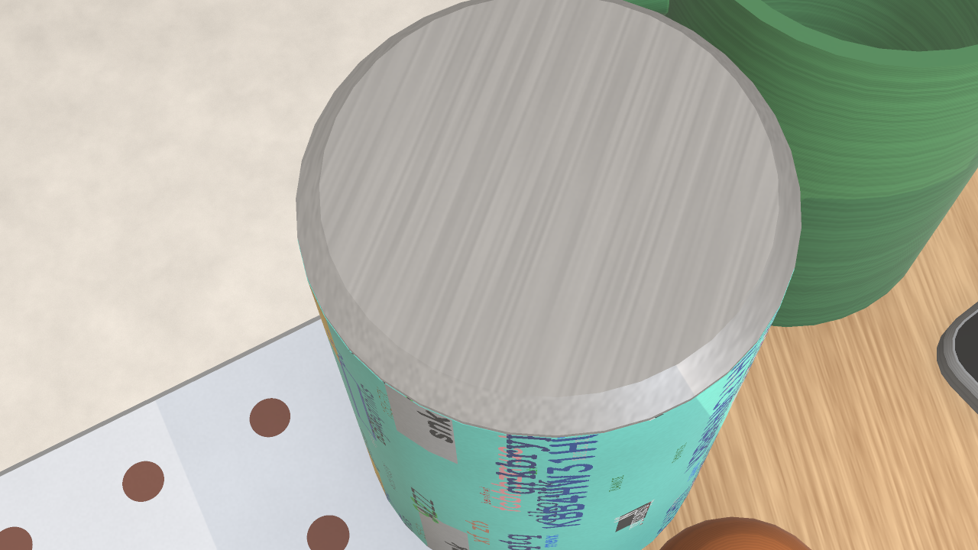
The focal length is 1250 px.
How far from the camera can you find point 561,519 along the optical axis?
210mm

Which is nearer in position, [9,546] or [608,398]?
[608,398]

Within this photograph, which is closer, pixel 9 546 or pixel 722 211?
pixel 722 211

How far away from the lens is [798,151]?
0.725ft

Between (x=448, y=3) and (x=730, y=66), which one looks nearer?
(x=730, y=66)

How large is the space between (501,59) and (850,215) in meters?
0.086

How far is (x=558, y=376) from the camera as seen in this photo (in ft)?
0.546

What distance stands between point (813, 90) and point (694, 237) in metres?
0.046

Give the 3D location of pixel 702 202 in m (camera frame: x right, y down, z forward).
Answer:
(0.030, -0.010, 0.177)

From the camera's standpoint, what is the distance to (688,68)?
18.7 centimetres

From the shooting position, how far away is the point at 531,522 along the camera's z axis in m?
0.211

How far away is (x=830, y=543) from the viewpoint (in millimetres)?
266

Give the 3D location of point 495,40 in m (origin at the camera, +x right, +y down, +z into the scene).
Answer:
(0.001, -0.036, 0.190)

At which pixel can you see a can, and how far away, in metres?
[545, 265], 0.174 metres

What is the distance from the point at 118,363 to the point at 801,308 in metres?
0.916

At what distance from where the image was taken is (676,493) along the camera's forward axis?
0.761ft

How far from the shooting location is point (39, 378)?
1.096 metres

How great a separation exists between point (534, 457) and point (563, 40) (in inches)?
2.48
